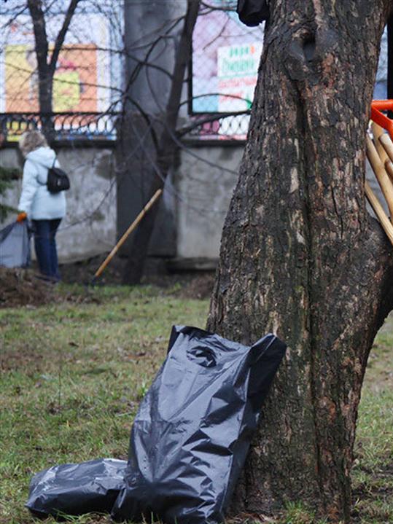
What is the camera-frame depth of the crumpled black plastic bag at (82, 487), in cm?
762.1
